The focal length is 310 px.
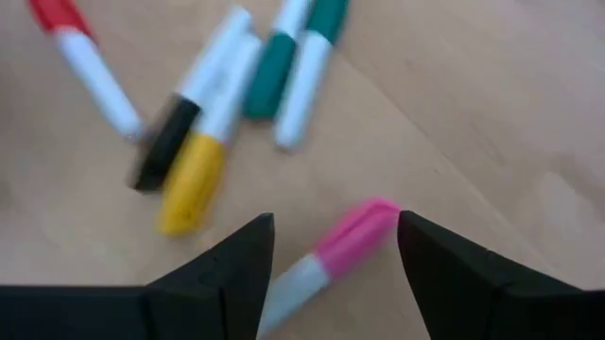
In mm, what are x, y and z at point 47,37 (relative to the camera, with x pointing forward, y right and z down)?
(138, -116, -61)

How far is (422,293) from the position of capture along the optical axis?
0.09 metres

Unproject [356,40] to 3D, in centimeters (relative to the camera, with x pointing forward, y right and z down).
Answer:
(15.4, 2.6, -6.6)

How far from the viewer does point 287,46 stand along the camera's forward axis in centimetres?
13.9

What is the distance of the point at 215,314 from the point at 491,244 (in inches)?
4.92

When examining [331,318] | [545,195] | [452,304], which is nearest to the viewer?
[452,304]

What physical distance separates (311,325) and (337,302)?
1.3 centimetres

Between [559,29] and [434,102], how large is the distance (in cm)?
9.2

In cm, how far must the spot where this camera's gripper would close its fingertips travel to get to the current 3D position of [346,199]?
2.5

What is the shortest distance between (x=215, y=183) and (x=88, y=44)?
3.27 inches

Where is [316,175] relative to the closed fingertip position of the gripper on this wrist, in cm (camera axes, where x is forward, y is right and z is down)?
(2.5, -0.5, -1.7)

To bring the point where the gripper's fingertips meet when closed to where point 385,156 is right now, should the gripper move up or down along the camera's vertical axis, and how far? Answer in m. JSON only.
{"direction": "up", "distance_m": 0.025}

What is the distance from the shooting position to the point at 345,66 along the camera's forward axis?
0.15 meters

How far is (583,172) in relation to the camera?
0.483 feet

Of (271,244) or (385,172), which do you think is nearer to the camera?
(271,244)

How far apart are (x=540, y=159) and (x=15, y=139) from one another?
0.761ft

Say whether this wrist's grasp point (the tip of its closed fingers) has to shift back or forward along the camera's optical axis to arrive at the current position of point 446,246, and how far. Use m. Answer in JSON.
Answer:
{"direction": "back", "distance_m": 0.033}

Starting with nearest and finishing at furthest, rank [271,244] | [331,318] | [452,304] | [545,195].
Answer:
[452,304]
[271,244]
[331,318]
[545,195]

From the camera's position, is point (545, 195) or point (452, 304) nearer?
point (452, 304)

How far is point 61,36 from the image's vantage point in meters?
0.13

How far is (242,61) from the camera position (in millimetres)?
137

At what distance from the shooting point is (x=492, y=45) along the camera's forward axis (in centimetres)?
16.1

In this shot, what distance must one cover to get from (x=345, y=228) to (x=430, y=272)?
4.6 centimetres

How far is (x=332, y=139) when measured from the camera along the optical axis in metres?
0.14

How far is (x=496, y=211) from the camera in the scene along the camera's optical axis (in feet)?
0.45

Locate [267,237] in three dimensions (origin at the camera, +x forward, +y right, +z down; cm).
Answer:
(9.0, -1.1, 1.9)

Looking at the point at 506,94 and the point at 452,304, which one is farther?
the point at 506,94
